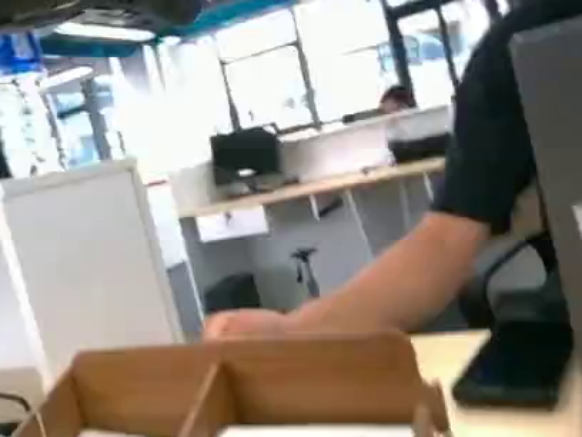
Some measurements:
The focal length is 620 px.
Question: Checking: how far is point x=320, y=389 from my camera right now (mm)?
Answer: 270 millimetres

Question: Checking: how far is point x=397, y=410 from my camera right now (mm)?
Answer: 256 millimetres

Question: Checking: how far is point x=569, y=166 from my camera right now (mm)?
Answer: 305 millimetres

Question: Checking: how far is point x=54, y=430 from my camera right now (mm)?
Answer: 313 millimetres

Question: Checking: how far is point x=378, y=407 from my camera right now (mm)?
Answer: 259 millimetres

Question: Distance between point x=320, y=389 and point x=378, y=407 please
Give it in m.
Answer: 0.027 metres

